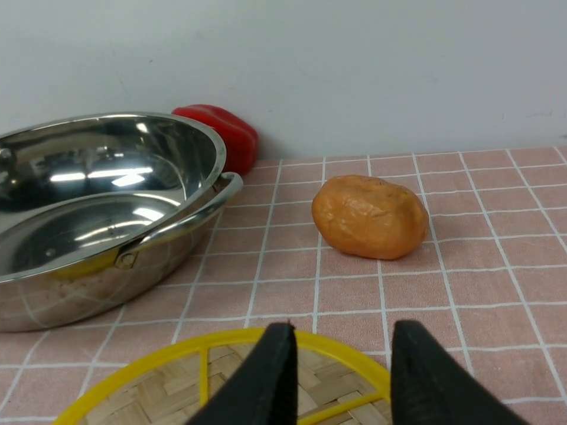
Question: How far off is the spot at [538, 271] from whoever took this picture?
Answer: 37.3 centimetres

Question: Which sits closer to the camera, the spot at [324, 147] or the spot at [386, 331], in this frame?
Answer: the spot at [386, 331]

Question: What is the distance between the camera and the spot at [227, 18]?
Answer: 52.5 centimetres

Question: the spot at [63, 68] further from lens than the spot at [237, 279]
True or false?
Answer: true

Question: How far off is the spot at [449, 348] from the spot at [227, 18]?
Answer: 37.1 centimetres

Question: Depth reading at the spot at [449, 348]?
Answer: 32.7 centimetres

